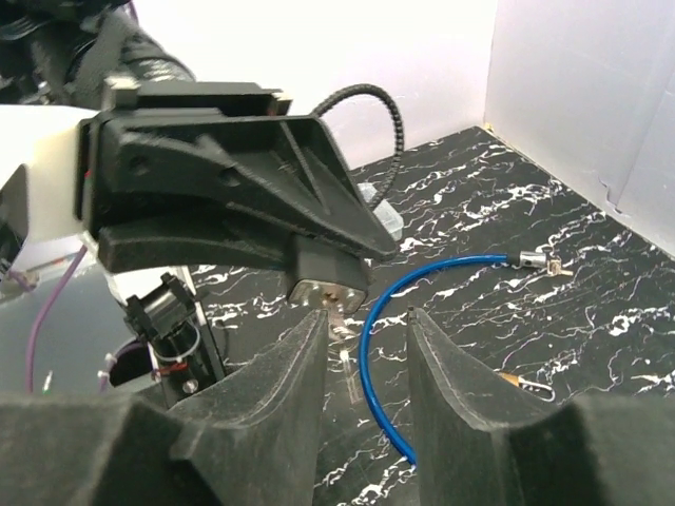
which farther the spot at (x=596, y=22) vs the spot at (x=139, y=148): the spot at (x=596, y=22)
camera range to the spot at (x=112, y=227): 195 millimeters
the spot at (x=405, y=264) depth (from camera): 761 millimeters
